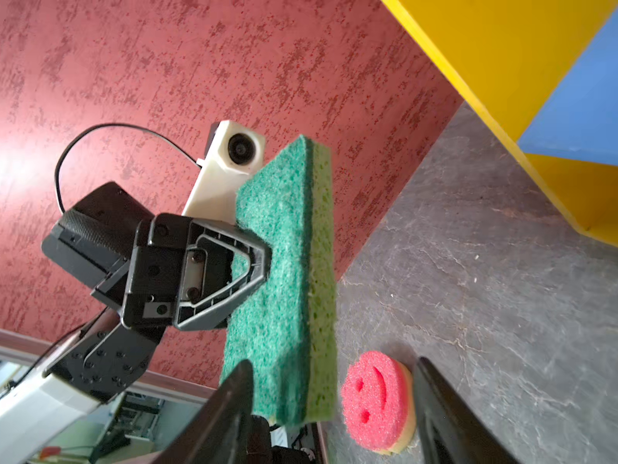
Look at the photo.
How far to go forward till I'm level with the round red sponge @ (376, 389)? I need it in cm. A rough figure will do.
14 cm
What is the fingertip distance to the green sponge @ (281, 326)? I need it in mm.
25 mm
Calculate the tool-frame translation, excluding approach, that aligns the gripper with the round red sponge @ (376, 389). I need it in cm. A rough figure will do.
6 cm right and 22 cm down
